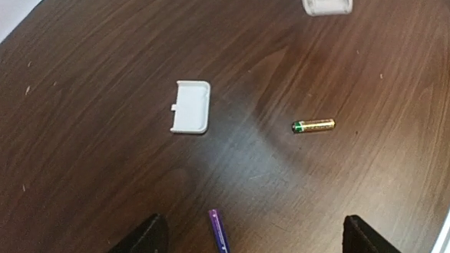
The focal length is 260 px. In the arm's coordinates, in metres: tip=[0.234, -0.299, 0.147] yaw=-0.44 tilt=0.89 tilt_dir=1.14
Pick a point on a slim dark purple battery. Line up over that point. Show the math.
Slim dark purple battery: pixel (220, 238)
Going straight down, the gripper lands at: (255, 223)
Gap right in the picture ≈ -0.030 m
Gap up in the picture ≈ -0.014 m
Picture right, in the arm's axes = (cos(yaw), sin(yaw)) = (cos(-0.44), sin(-0.44)) = (0.905, -0.426)
Picture up, in the arm's axes = (-sin(yaw), cos(yaw)) = (0.426, 0.905)
Move = gap right × picture right + gap up × picture up = -0.030 × (0.905, -0.426) + (-0.014) × (0.426, 0.905) = (-0.033, 0.000) m
Goal = tip + move = (0.234, -0.299) + (-0.033, 0.000) = (0.201, -0.299) m
Length of the move = √((-0.033)² + 0.000²) = 0.033 m
Lined up already (within 0.02 m)? 0.033 ≥ 0.02, so no
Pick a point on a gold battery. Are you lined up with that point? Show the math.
Gold battery: pixel (323, 125)
Going straight down, the gripper lands at: (255, 223)
Gap right in the picture ≈ 0.070 m
Gap up in the picture ≈ 0.097 m
Picture right, in the arm's axes = (cos(yaw), sin(yaw)) = (cos(-0.44), sin(-0.44)) = (0.905, -0.426)
Picture up, in the arm's axes = (-sin(yaw), cos(yaw)) = (0.426, 0.905)
Move = gap right × picture right + gap up × picture up = 0.070 × (0.905, -0.426) + 0.097 × (0.426, 0.905) = (0.105, 0.058) m
Goal = tip + move = (0.234, -0.299) + (0.105, 0.058) = (0.339, -0.241) m
Length of the move = √(0.105² + 0.058²) = 0.120 m
Lined up (within 0.02 m)? 0.120 ≥ 0.02, so no
